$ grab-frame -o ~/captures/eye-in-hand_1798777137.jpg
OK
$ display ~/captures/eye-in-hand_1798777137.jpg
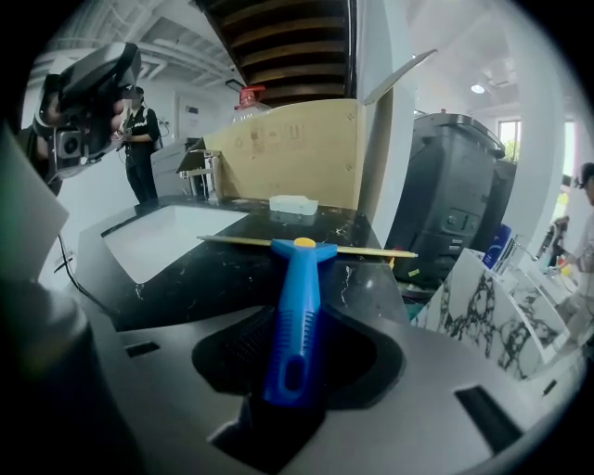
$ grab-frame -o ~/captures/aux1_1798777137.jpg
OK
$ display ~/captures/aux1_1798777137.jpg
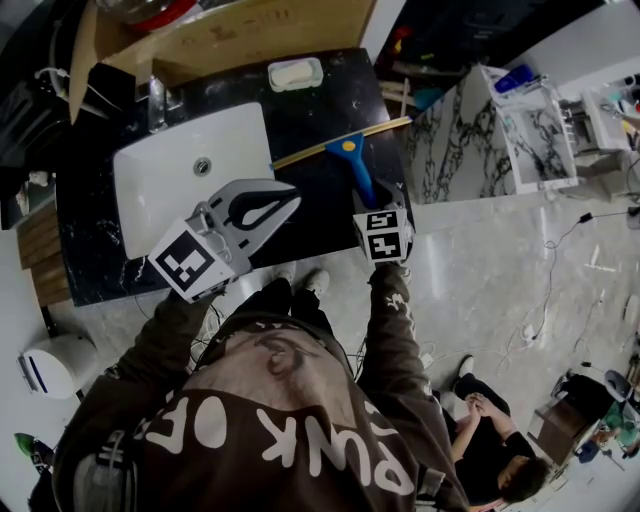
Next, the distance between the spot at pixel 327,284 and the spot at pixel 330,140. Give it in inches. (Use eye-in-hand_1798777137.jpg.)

13.3

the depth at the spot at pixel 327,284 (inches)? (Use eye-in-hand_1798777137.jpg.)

5.9

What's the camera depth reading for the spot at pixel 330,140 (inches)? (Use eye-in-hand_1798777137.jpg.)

12.1

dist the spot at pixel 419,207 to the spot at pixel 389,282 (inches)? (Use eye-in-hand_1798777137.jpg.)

27.9

